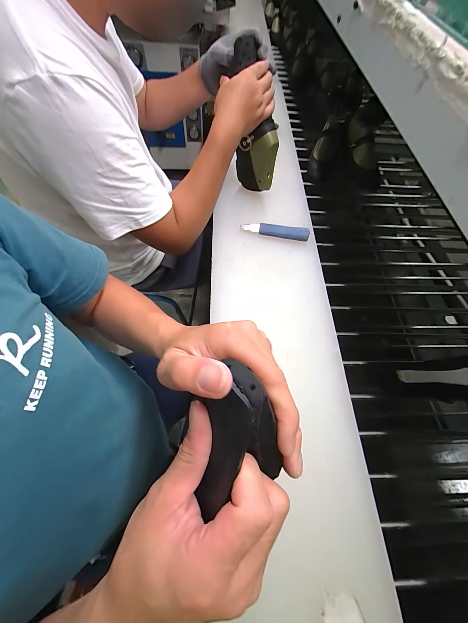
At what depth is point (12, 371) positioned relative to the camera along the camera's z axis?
18.5cm

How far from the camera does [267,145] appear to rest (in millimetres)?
516

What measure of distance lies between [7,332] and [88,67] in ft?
1.06

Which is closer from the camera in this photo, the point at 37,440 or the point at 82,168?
the point at 37,440

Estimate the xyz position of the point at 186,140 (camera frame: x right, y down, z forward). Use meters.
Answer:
(-0.303, -1.082, 1.523)

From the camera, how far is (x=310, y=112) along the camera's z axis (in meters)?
0.98

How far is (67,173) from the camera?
0.32m

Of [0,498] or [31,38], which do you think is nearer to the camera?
[0,498]

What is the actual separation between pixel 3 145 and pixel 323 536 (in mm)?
688

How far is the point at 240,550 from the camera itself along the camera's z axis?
0.410 ft

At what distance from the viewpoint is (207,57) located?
1.594 feet

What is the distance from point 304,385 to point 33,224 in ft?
1.48

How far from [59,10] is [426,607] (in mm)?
1118

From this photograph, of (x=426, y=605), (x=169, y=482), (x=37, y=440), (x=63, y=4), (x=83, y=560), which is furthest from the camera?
(x=426, y=605)

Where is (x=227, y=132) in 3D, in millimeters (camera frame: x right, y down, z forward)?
(-12, -316, 425)

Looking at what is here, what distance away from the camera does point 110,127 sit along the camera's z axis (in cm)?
32.0

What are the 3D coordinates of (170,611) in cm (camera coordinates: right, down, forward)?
(-3.4, 16.0, 12.8)

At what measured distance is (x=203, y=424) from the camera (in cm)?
16.7

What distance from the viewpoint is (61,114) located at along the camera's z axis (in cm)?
28.2

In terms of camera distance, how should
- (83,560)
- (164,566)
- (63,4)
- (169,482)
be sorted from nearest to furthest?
(164,566) < (169,482) < (83,560) < (63,4)

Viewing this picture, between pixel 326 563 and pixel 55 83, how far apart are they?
2.166ft

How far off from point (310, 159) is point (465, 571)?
1069 mm

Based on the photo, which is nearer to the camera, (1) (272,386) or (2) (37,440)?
(1) (272,386)
